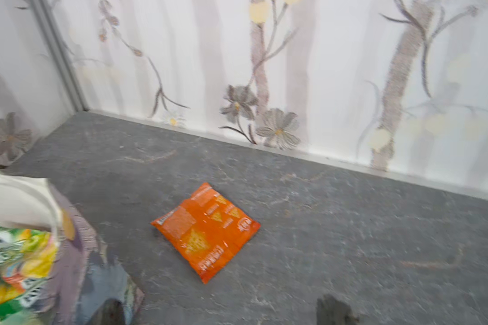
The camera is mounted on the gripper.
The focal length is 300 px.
> To help a person at the camera spot the green packet at (0, 263), should I tell them it's right or left of the orange packet at (207, 226)?
left
> With a depth crop keeping only points closer than some threshold, which of the orange packet at (207, 226) or the green packet at (0, 263) could be kept while the other is removed?
the green packet
> With only the camera's flash lighting them and equally reflective surfaces, which should I tell someone will look dimmer, the green packet at (0, 263) or the orange packet at (207, 226)?
the orange packet
> In the camera image, which one lacks the other on its left side: the green packet at (0, 263) or the orange packet at (207, 226)?
the green packet
